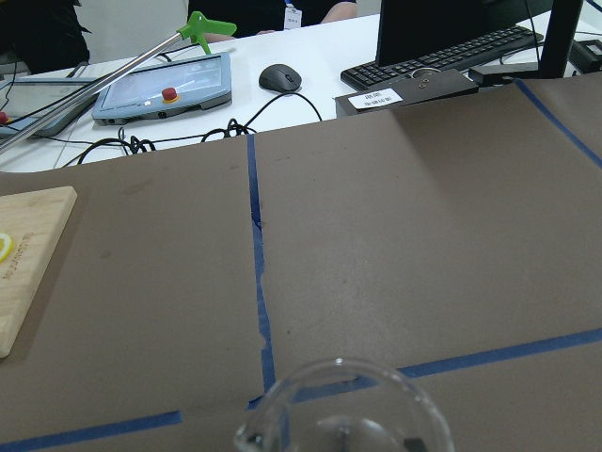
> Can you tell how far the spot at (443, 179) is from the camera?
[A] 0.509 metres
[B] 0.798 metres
[A]
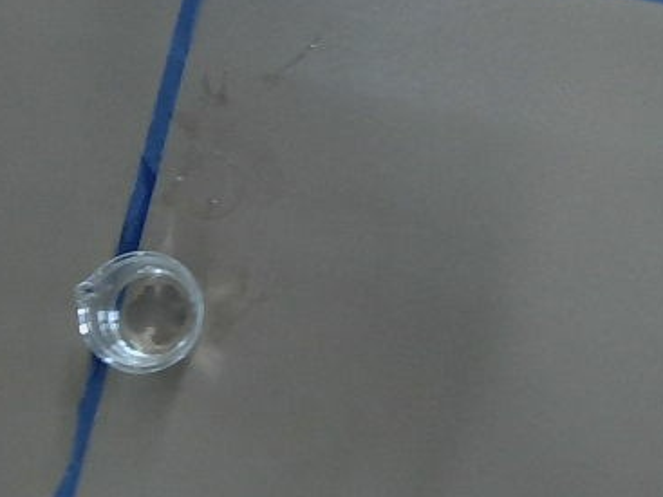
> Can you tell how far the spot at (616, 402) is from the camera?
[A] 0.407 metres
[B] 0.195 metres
[A]
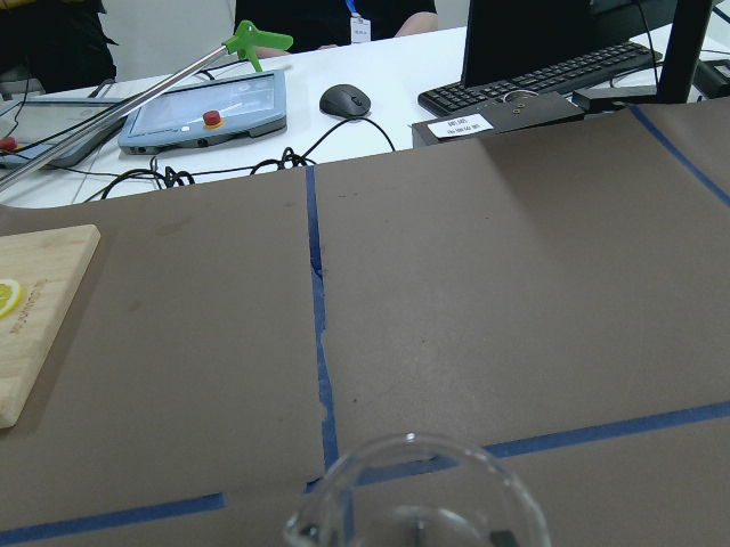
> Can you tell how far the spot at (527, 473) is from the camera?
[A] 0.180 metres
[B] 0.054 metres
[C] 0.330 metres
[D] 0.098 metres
[C]
